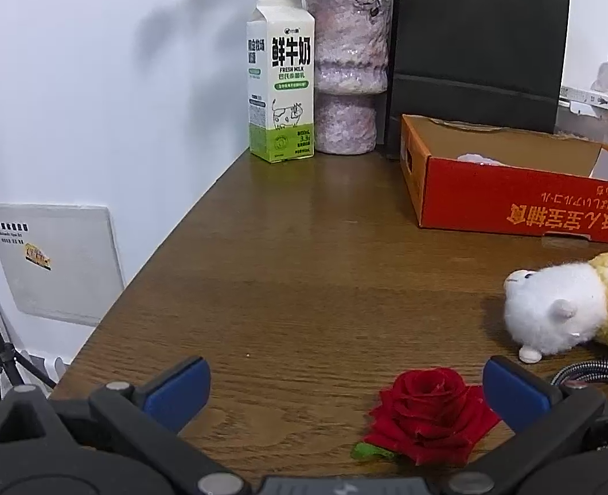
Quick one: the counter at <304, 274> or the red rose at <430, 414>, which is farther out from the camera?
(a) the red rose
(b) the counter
(b)

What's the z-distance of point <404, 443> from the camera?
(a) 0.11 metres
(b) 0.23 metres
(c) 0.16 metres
(c)

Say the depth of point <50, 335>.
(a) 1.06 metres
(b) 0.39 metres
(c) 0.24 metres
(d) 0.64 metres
(a)

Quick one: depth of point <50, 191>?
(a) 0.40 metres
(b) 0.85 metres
(b)

